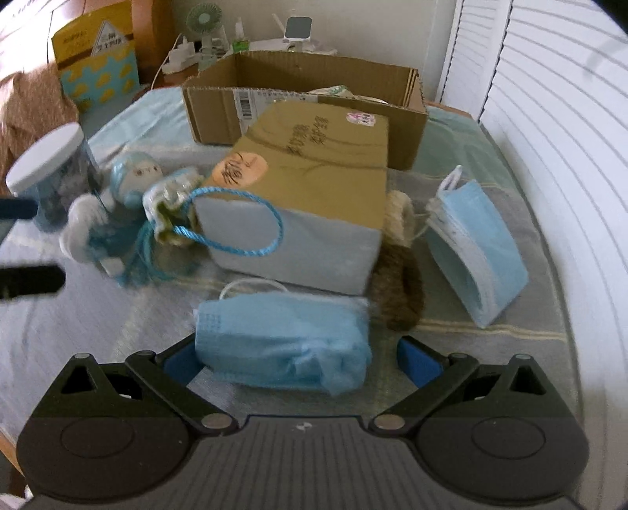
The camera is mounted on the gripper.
Which sits in front relative to the camera, the spot at pixel (436, 458) or the spot at pixel (442, 365)?
a: the spot at pixel (436, 458)
b: the spot at pixel (442, 365)
Answer:
a
Which sits in front relative to the camera, the spot at pixel (450, 399) or the spot at pixel (280, 124)?
a: the spot at pixel (280, 124)
b: the spot at pixel (450, 399)
Answer:
b
What depth does the camera see the spot at pixel (140, 304) at?
a: 0.168 m
b: 0.036 m
c: 0.060 m
d: 0.100 m
Answer:
a
Can you tell how far the spot at pixel (428, 275) is from the camera?
a: 0.060 m
b: 0.035 m
c: 0.179 m
d: 0.104 m
Answer:
c
Is the spot at pixel (305, 268) more than 0.33 m from where the picture was taken?
a: No
b: Yes
Answer:
a
